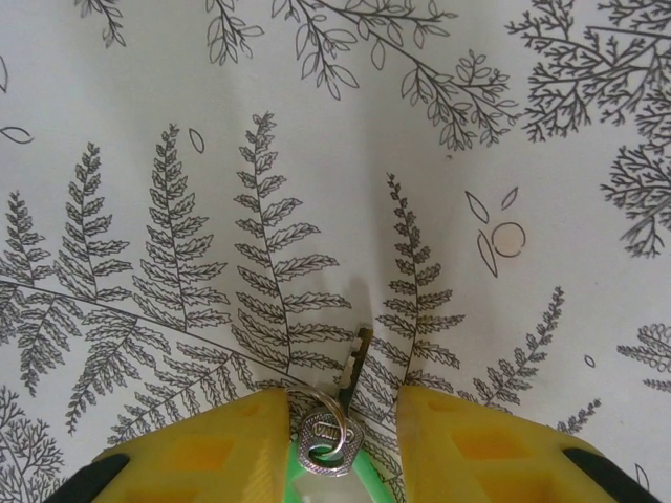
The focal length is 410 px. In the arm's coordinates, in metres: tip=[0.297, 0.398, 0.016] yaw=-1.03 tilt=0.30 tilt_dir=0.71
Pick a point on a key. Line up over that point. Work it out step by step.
Key: at (320, 432)
Going straight down, the gripper lands at: (343, 407)
Error right in the picture ≈ -0.005 m
Error up in the picture ≈ -0.007 m
Picture right, in the arm's axes = (cos(yaw), sin(yaw)) = (cos(-1.03), sin(-1.03)) = (0.515, -0.857)
Picture up, in the arm's axes = (-sin(yaw), cos(yaw)) = (0.857, 0.515)
Move = error right × picture right + error up × picture up = -0.005 × (0.515, -0.857) + (-0.007) × (0.857, 0.515) = (-0.009, 0.001) m
Target = tip + move = (0.297, 0.398) + (-0.009, 0.001) = (0.288, 0.399) m
Distance to move = √((-0.009)² + 0.001²) = 0.009 m
Lined up already (within 0.02 m)? 0.009 < 0.02, so yes
